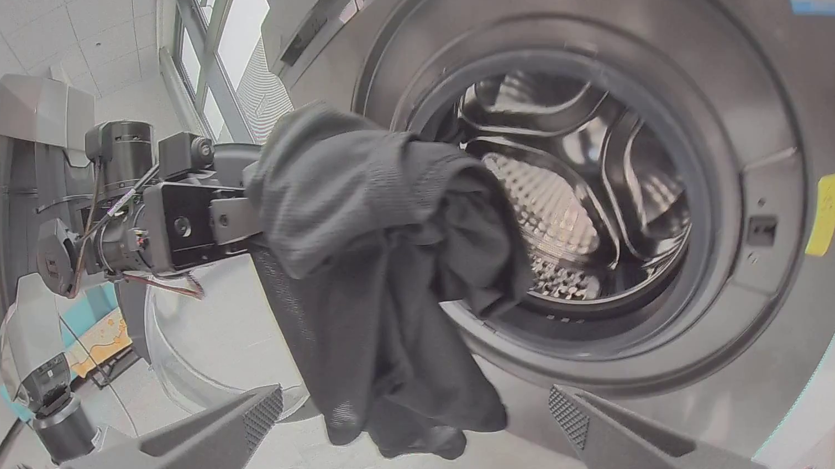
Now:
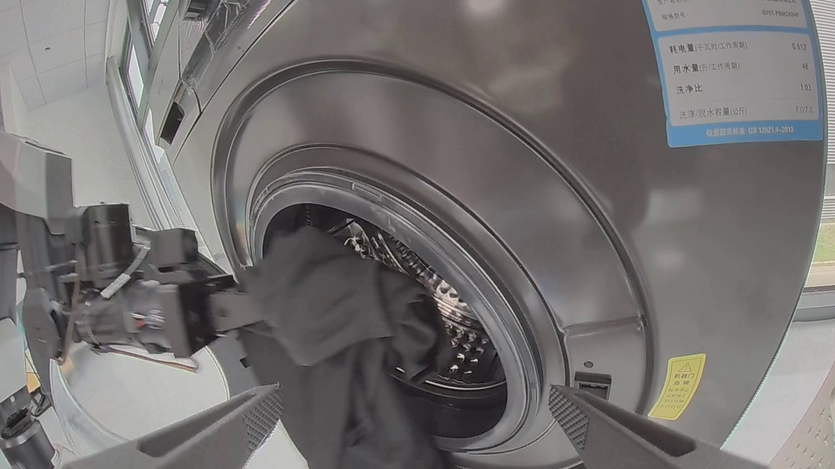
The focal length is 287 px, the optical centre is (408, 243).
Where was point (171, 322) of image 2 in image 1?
moved
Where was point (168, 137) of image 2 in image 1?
[288, 62]
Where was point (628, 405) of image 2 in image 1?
[790, 245]
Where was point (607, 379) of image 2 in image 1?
[774, 219]
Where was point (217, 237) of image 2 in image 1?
hidden
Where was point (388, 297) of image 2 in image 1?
moved
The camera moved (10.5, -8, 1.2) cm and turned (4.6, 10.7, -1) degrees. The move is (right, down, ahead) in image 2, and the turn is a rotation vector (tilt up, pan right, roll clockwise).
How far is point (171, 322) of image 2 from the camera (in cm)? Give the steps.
Same point in image 1: it moved, so can't triangulate
Estimated depth ≈ 15.4 cm
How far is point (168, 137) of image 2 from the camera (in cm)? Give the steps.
Same point in image 1: (288, 62)
Lens distortion: too large to triangulate
Estimated depth ≈ 29.3 cm
